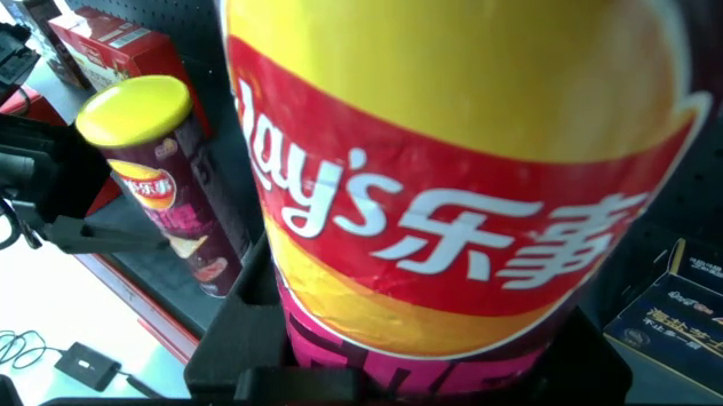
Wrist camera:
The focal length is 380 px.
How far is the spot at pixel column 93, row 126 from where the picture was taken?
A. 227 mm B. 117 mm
A
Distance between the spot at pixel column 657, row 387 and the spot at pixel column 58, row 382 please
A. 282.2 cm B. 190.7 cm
B
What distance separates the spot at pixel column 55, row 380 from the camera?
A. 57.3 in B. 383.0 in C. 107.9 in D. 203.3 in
A
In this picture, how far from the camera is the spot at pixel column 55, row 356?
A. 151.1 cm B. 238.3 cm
A
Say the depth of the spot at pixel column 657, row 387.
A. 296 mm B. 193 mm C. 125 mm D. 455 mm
A
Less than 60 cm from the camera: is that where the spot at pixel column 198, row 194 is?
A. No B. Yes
B
